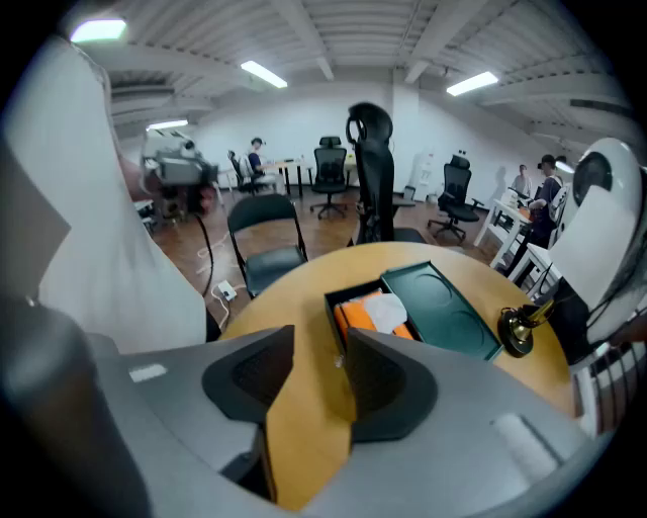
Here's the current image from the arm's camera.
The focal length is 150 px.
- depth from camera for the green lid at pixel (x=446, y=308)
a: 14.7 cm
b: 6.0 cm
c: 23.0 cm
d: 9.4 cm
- c: 23.0 cm
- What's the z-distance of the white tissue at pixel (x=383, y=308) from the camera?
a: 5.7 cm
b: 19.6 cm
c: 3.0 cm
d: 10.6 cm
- b: 19.6 cm
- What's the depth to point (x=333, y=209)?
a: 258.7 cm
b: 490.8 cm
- a: 258.7 cm
